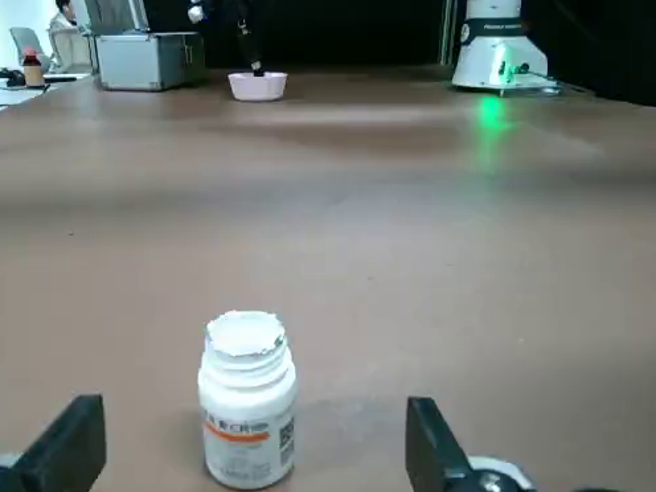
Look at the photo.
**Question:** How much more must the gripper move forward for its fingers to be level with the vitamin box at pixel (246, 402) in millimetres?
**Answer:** 7

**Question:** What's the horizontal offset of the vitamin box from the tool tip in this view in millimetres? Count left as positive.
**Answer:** +4

